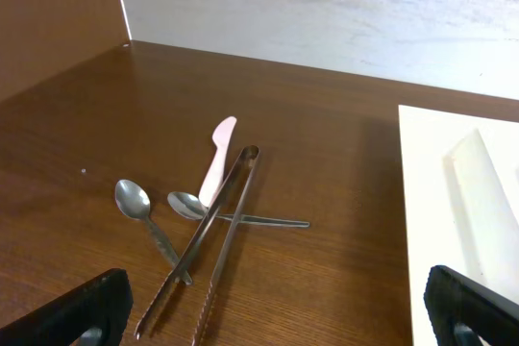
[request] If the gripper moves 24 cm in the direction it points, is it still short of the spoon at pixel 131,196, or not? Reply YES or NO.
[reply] NO.
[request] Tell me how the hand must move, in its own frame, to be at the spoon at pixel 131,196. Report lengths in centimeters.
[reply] Left by 14.4 cm, down by 8.0 cm and forward by 18.9 cm.
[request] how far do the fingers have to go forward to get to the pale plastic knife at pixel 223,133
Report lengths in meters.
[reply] About 0.327 m.
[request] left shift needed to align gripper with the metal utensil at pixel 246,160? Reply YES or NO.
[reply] YES.
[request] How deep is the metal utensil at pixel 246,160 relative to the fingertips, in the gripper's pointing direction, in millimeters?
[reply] About 276 mm.
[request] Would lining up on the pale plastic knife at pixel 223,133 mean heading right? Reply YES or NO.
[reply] NO.
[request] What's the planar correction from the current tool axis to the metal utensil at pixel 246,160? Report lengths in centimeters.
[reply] Left by 4.2 cm and down by 7.9 cm.
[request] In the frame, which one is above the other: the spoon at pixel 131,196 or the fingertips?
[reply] The spoon at pixel 131,196.
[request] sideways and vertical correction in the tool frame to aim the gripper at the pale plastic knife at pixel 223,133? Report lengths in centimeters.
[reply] Left by 7.7 cm and down by 6.3 cm.
